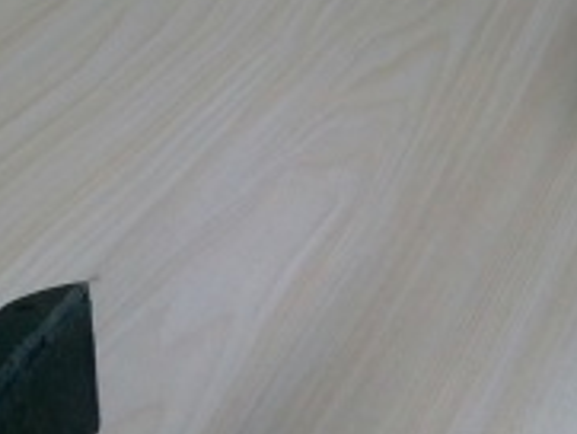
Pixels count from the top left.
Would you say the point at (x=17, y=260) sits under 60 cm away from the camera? yes
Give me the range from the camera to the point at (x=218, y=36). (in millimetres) around 347 mm
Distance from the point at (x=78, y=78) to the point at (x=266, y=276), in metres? around 0.132 m
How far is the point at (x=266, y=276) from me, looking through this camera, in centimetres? around 26.9 cm
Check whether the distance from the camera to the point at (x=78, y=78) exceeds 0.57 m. no
